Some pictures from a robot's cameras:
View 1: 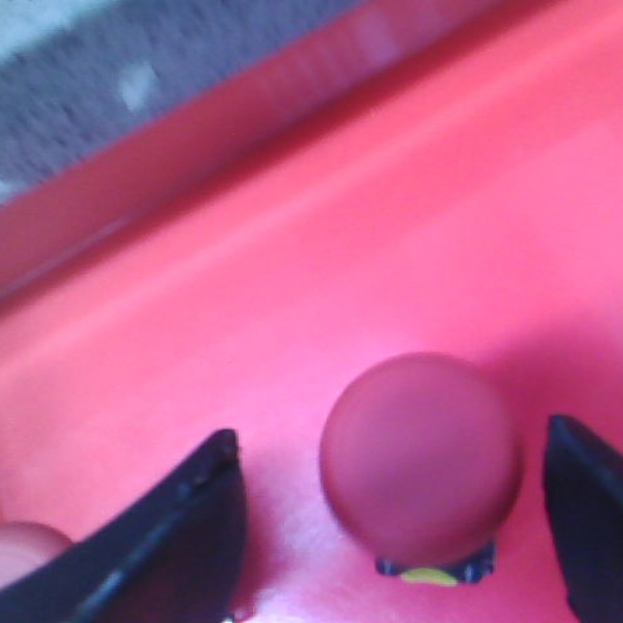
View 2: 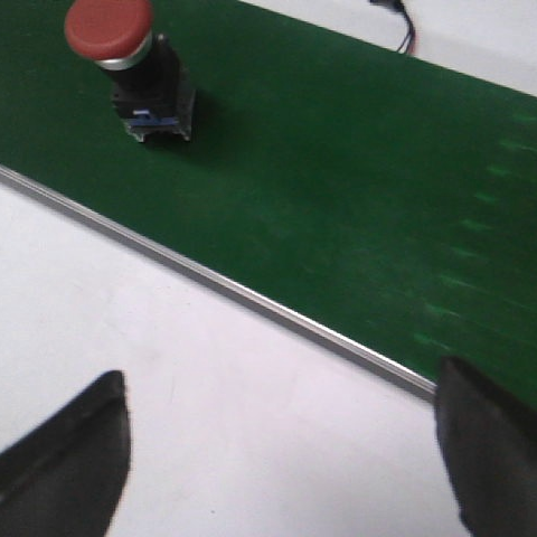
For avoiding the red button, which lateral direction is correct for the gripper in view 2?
right
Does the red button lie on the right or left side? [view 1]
right
